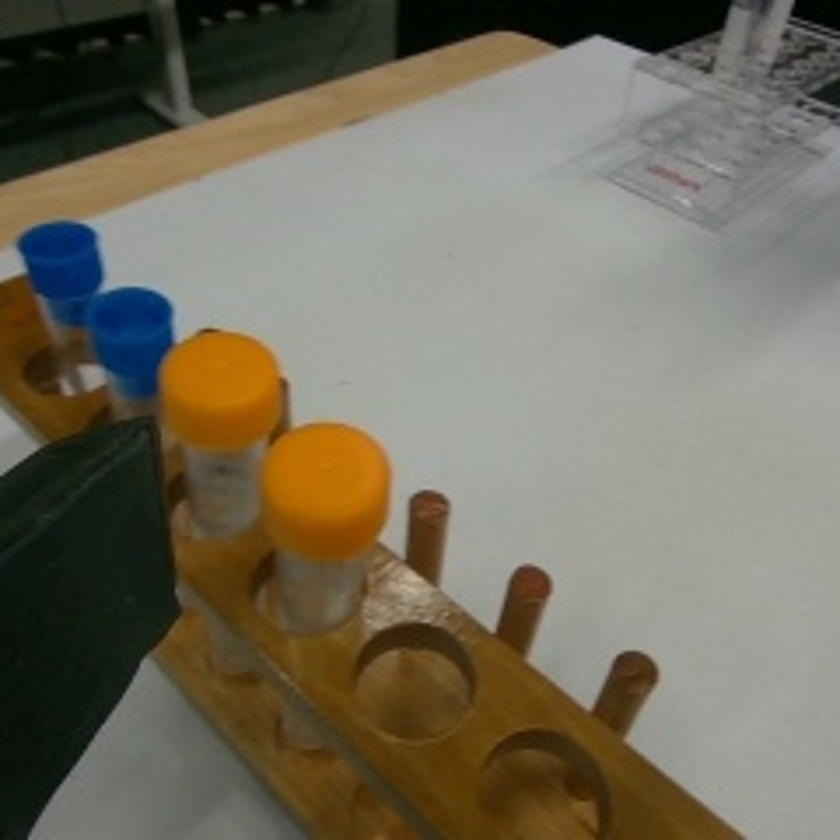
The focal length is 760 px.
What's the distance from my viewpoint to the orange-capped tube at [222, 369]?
About 13.6 centimetres.

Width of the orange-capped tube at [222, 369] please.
roughly 1.7 centimetres

